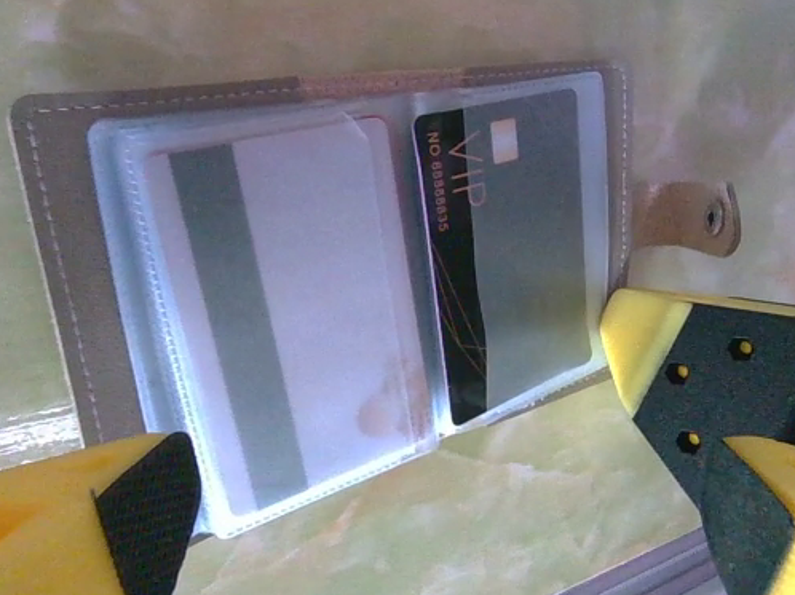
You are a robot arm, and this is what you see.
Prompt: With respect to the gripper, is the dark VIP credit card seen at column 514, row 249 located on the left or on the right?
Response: right

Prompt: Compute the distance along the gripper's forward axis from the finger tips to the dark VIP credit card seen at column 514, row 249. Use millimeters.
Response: 81mm

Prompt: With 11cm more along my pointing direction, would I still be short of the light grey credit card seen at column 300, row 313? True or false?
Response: false

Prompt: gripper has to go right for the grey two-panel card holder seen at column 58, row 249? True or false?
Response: false

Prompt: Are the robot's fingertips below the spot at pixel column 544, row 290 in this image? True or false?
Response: true

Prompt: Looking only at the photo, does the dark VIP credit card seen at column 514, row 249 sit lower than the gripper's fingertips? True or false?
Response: false

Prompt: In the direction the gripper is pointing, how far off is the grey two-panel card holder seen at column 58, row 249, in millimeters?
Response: 41mm

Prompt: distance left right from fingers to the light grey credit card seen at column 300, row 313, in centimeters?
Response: left: 3.5cm

